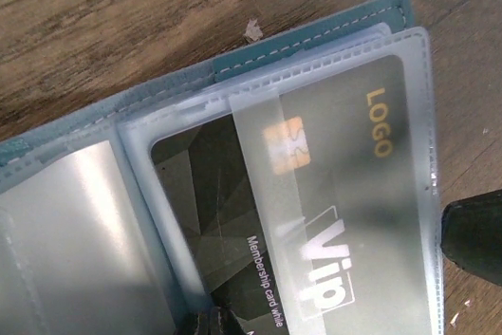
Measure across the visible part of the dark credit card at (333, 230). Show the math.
True size ~ 5.1 cm
Edge pixels: (203, 278), (416, 200)
Size in the image = sqrt((416 - 203)**2 + (278 - 200)**2) = 227 px
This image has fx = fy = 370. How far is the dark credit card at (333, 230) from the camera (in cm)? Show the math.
Depth = focal length * true size / size in the image = 370 * 5.1 / 227 = 8.3 cm
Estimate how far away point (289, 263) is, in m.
0.085
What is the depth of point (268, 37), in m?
0.092
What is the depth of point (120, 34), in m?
0.075
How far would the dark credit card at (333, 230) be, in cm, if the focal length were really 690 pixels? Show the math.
Depth = focal length * true size / size in the image = 690 * 5.1 / 227 = 15.5 cm
